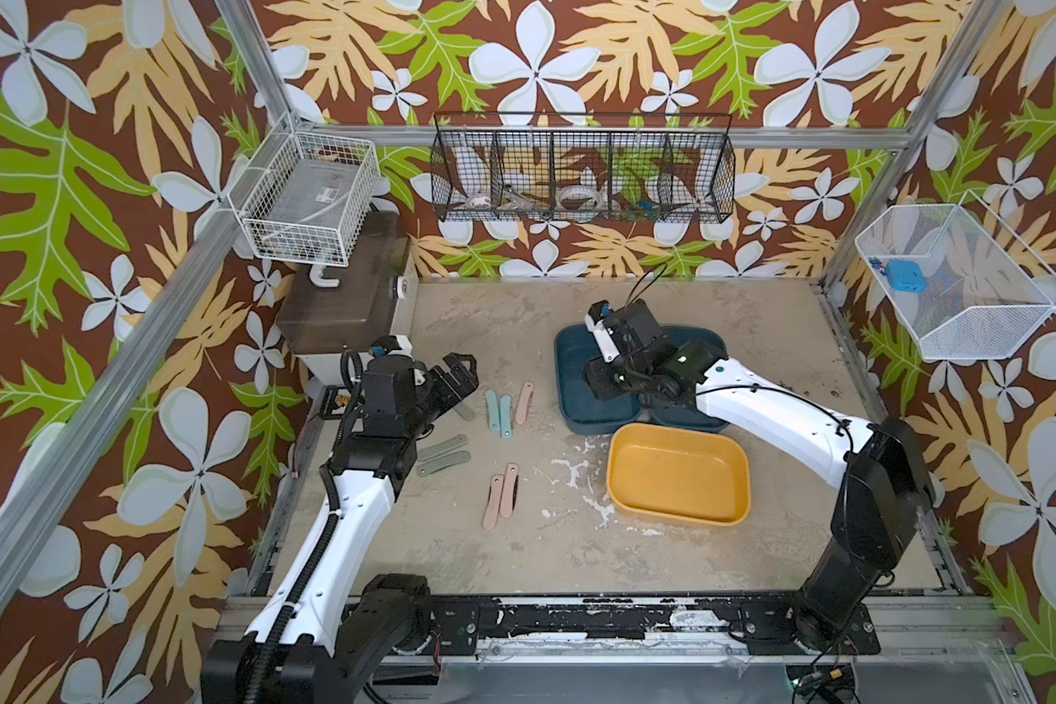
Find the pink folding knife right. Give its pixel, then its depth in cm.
(509, 495), 88.4 cm
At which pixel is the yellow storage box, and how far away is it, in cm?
(669, 474), 91.2 cm
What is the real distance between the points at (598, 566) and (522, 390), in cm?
36.9
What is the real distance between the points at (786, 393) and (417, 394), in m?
0.481
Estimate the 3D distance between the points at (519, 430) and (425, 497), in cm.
21.0
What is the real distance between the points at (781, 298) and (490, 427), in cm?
77.9
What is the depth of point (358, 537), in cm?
49.3
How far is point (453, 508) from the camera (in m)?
0.878
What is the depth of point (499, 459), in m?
0.931
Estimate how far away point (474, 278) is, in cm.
127.1
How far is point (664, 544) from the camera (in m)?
0.840
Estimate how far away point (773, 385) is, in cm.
55.1
